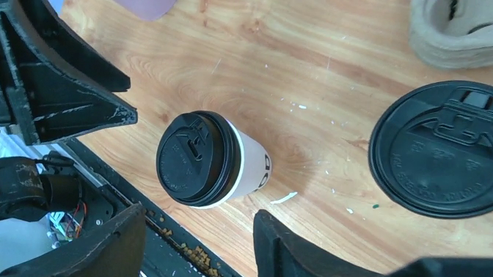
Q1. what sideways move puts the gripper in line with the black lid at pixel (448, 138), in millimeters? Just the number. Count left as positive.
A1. -154

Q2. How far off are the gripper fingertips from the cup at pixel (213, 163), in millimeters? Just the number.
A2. 120

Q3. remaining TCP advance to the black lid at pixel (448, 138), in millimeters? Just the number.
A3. 60

